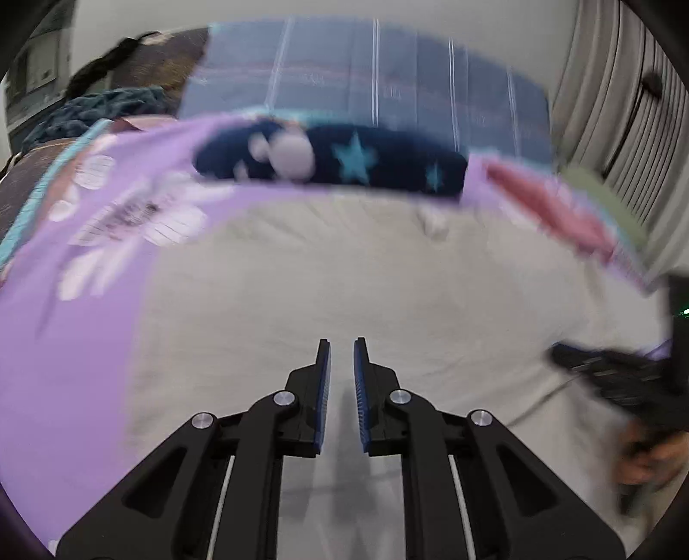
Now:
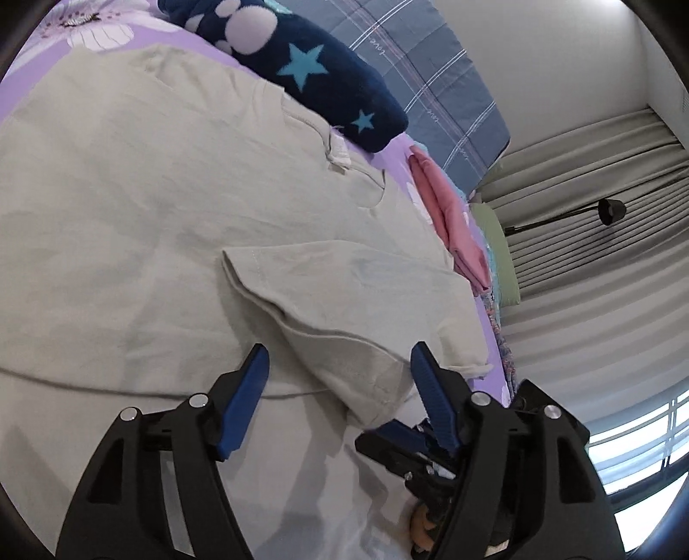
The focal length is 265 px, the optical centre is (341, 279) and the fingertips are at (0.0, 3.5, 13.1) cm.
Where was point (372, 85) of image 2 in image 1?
[418, 145]
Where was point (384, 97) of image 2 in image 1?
[434, 144]
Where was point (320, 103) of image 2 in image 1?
[390, 184]
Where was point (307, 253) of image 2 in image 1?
[451, 326]
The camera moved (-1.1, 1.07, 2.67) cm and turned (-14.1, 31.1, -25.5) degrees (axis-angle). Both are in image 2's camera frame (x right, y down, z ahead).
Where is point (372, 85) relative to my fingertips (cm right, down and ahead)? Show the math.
Match in image 1: (418, 145)
Lens distortion: too large to triangulate
Estimated depth: about 23.2 cm
Right of the camera: about 3.3 cm
Down from the camera: about -21.3 cm
From the fingertips = (right, down, depth) - fingertips = (3.3, -21.3, 23.2) - (0.0, 3.5, 13.1) = (3.3, -24.8, 10.1) cm
Between the fingers? no
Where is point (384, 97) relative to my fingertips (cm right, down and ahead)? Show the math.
Match in image 1: (434, 144)
Lens distortion: too large to triangulate
Estimated depth: about 24.1 cm
Right of the camera: about 4.7 cm
Down from the camera: about -20.2 cm
From the fingertips = (right, down, depth) - fingertips = (4.7, -20.2, 24.1) - (0.0, 3.5, 13.1) = (4.7, -23.7, 11.0) cm
Between the fingers? no
